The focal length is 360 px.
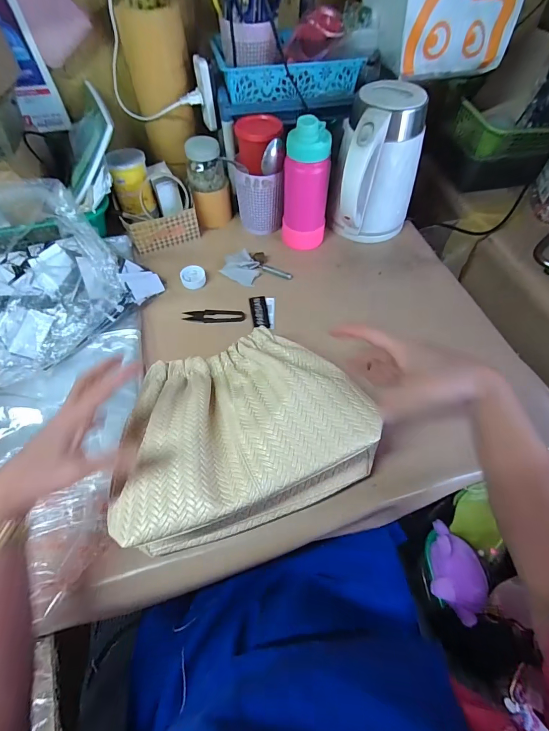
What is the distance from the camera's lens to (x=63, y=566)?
14.71 inches

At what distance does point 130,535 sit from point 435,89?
1.052 meters

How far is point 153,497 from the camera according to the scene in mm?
333

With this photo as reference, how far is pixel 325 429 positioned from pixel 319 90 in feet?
1.936

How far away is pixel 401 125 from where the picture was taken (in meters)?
0.550

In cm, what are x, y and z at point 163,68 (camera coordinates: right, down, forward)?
(-18.6, -49.7, 59.5)

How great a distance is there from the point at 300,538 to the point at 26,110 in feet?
2.808

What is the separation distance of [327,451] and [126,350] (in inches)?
13.31

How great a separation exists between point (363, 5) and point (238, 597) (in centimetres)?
90.6

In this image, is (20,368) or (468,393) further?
(20,368)

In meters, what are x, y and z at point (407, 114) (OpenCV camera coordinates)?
(0.202, -0.380, 0.538)

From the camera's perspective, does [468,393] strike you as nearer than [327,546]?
Yes

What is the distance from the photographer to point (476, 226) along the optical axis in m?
0.757

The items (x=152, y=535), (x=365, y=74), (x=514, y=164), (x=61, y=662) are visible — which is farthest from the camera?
(x=514, y=164)

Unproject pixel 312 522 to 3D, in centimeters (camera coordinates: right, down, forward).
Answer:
(4.8, 19.6, 44.4)

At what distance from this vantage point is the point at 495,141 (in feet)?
2.254

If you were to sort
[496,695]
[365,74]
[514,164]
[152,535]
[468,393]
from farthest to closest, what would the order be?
[514,164] → [365,74] → [496,695] → [468,393] → [152,535]

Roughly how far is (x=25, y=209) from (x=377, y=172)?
534mm

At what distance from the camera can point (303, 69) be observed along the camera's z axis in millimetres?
574

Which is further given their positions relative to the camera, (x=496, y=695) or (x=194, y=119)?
(x=194, y=119)

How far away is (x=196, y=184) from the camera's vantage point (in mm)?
647

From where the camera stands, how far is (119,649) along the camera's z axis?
16.65 inches

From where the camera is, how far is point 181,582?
1.369 feet
